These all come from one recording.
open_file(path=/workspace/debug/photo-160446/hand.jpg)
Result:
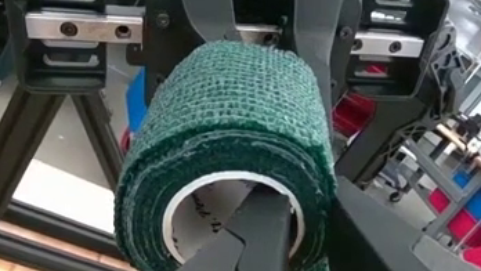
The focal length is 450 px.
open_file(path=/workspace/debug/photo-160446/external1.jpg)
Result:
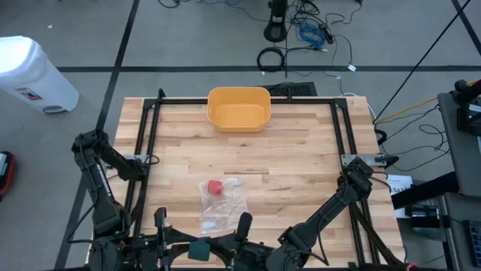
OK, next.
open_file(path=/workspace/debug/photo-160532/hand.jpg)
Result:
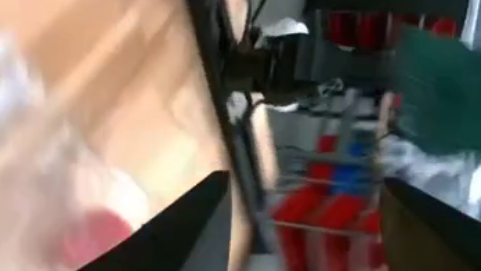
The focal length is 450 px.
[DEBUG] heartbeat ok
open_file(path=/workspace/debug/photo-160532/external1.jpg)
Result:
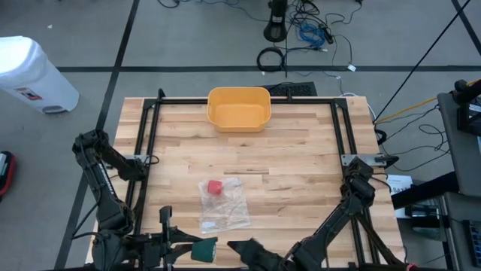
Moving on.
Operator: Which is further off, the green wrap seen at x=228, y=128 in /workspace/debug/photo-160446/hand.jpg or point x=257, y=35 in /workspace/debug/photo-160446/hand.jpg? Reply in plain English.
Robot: Point x=257, y=35 in /workspace/debug/photo-160446/hand.jpg is further away.
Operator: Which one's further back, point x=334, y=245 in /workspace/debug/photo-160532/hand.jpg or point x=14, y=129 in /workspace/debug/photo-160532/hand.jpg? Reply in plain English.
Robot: Point x=334, y=245 in /workspace/debug/photo-160532/hand.jpg, by depth.
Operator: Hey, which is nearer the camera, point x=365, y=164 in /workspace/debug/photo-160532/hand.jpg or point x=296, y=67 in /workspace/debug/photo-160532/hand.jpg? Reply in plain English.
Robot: The closer one is point x=296, y=67 in /workspace/debug/photo-160532/hand.jpg.
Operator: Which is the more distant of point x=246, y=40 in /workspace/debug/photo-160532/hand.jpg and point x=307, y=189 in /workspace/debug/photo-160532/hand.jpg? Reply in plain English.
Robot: Point x=307, y=189 in /workspace/debug/photo-160532/hand.jpg is deeper.
